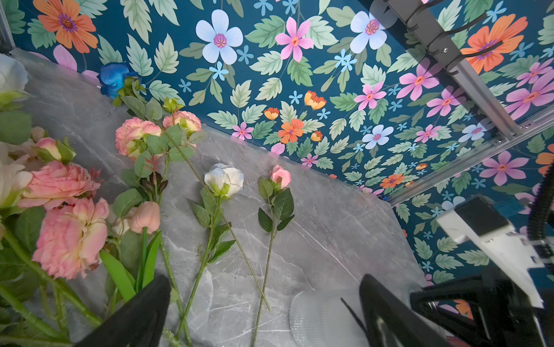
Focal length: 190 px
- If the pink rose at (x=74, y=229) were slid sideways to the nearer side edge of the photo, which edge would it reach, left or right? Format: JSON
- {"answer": "left"}
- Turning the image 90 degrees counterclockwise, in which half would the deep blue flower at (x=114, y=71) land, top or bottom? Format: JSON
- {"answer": "bottom"}
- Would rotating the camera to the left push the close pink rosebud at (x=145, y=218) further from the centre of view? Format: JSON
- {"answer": "no"}
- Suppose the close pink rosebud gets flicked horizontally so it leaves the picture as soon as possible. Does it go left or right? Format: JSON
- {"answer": "left"}
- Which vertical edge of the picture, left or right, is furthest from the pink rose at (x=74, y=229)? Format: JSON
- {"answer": "right"}
